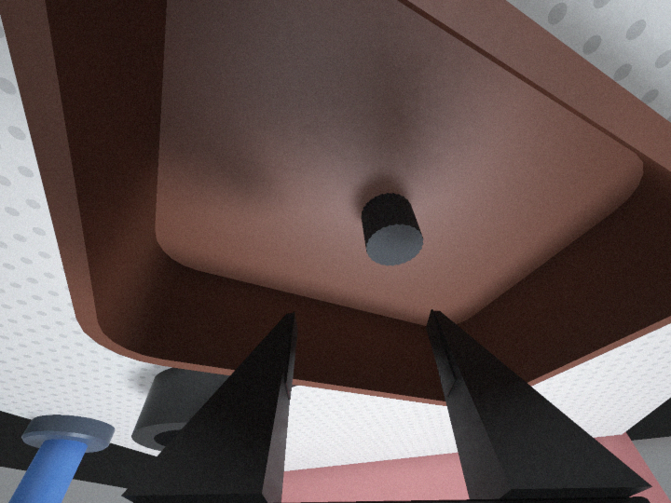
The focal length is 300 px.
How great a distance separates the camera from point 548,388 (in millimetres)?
345

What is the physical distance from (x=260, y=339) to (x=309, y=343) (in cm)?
3.0

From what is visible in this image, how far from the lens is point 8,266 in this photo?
0.581 feet

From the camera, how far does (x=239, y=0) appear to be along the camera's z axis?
94 millimetres

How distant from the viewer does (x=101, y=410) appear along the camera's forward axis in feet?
1.13

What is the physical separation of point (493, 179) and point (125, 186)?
0.508ft

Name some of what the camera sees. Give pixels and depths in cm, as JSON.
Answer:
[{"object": "cap", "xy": [390, 229], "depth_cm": 13.1}, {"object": "bin", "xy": [283, 156], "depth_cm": 13.1}]

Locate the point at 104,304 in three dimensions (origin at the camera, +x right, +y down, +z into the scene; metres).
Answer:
(-0.092, 0.021, 0.119)

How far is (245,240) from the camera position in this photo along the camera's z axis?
0.541ft

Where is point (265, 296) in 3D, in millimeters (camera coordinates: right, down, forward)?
(-45, 29, 188)

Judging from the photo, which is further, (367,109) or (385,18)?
(367,109)

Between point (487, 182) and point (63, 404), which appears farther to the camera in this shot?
point (63, 404)

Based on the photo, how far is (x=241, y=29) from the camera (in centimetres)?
9.9

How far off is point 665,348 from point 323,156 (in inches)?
14.88

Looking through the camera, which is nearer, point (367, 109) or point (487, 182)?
point (367, 109)

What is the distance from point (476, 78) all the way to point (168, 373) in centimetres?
31.6

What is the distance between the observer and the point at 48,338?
23.4cm

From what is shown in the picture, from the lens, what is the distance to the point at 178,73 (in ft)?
0.35
